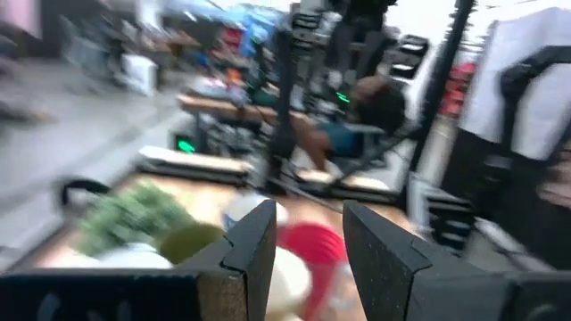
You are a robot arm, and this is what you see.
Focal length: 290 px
Q: I'm wondering how far the point at (326, 69) is from the point at (147, 51). In m, please.
A: 5.90m
Q: I need the actual distance from the point at (45, 217) to the point at (452, 207), not the on-screen one. In m, please.
A: 2.34m
Q: distance from camera to the point at (220, 87), in m?
A: 2.03m
Q: The point at (542, 209) and the point at (326, 69): which of them is farther from the lens?
A: the point at (542, 209)
Q: The point at (21, 258) and the point at (147, 51): how much farther off is the second one, in m?
A: 4.87m
Q: In this picture, how far from the camera is the point at (45, 217), in m?
A: 1.88m
